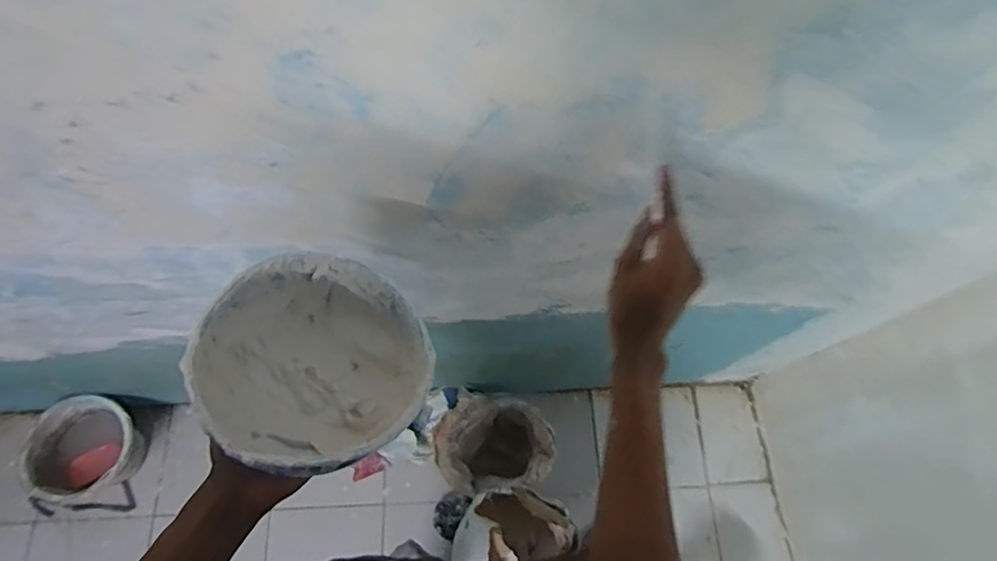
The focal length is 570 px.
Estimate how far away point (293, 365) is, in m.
0.442
